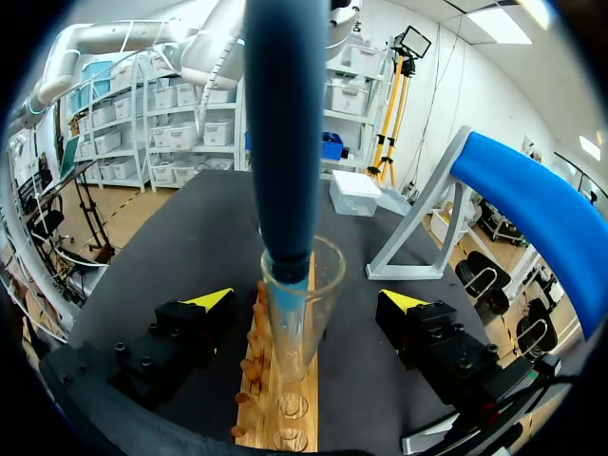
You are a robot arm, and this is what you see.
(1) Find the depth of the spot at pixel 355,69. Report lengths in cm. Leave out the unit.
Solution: 125.6
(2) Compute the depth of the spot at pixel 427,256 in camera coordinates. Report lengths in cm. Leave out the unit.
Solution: 38.6
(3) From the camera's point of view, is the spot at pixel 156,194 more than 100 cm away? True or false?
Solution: true
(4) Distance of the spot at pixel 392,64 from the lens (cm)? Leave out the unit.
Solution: 120.0
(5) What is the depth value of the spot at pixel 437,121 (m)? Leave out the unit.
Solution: 1.879
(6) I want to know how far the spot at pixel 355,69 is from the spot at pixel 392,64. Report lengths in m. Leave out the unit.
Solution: 0.357
